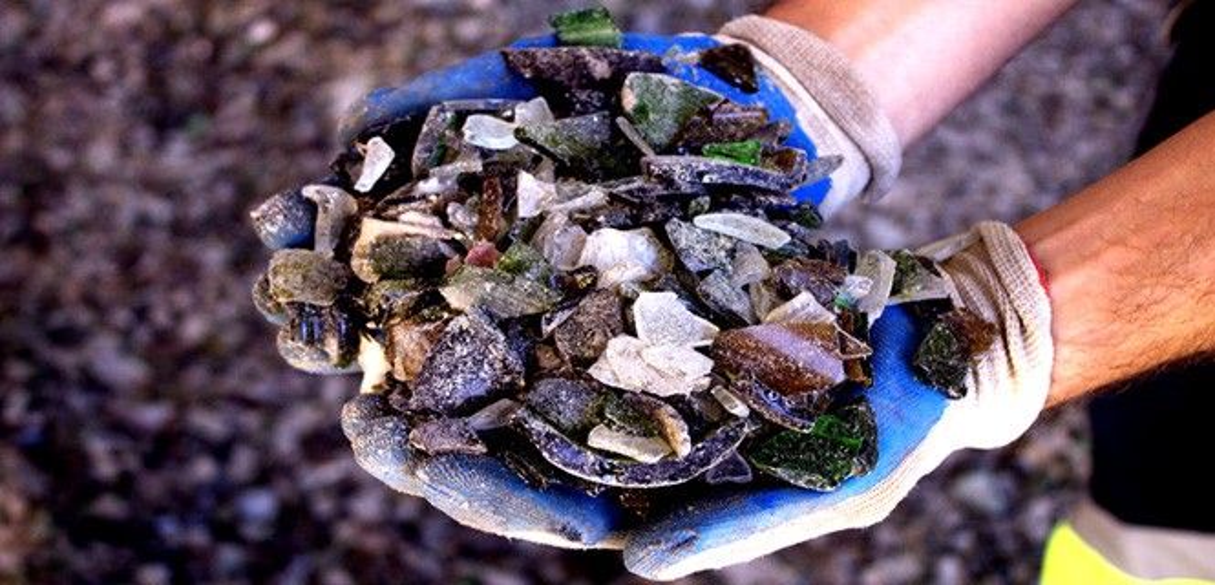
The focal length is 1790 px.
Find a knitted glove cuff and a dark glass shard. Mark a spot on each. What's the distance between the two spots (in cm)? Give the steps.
Knitted glove cuff: pixel (826, 103), depth ≈ 77.3 cm
Dark glass shard: pixel (580, 64), depth ≈ 74.4 cm
Offset in the image plane ≈ 10.7 cm
Depth offset = 77.3 - 74.4 = 2.9 cm
Straight-line distance = √(offset in the image plane² + depth offset²) = √(10.7² + 2.9²) = 11.1 cm
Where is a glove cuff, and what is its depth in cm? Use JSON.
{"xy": [1016, 342], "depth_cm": 68.0}
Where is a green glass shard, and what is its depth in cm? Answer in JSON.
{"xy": [823, 450], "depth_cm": 63.9}
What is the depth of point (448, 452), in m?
0.632
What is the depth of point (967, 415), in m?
0.686
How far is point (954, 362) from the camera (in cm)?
67.0
